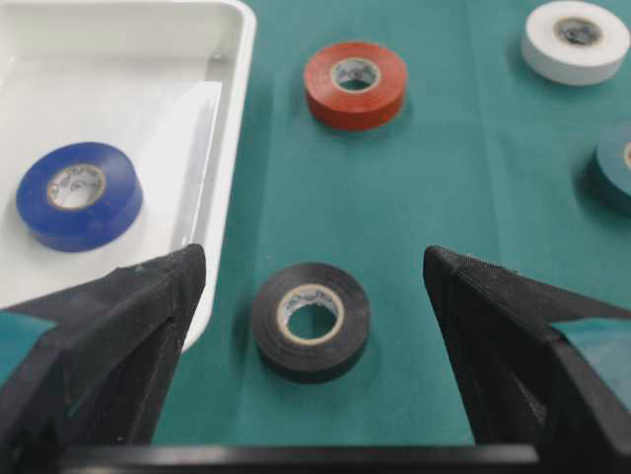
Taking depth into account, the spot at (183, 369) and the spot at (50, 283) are 10.4cm apart.
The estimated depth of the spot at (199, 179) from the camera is 42.8cm.
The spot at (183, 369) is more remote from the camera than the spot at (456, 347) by 21.0cm.
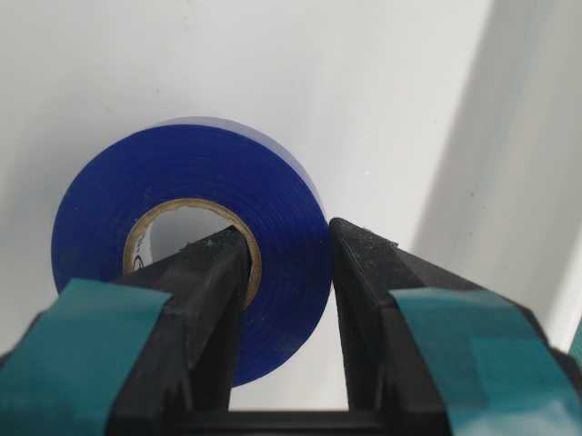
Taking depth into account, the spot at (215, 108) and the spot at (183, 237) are 4.4cm apart.
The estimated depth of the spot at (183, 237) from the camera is 19.1cm.
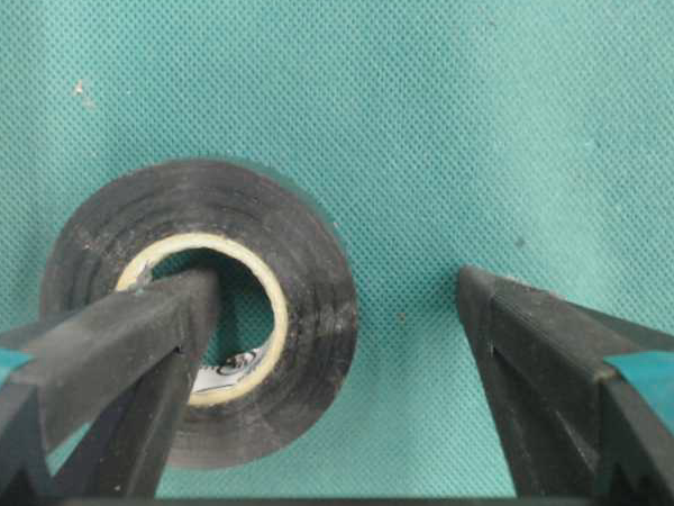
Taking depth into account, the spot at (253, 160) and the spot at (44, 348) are 6.8cm apart.
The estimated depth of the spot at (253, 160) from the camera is 15.6cm.
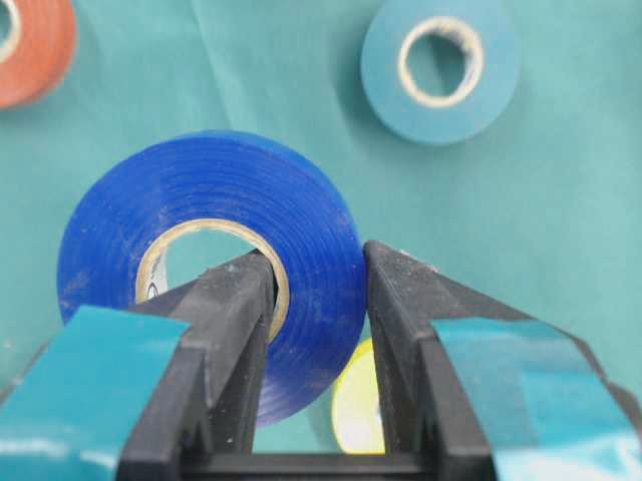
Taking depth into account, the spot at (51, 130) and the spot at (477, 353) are 27.8cm apart.
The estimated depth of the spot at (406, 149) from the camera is 31.3cm.
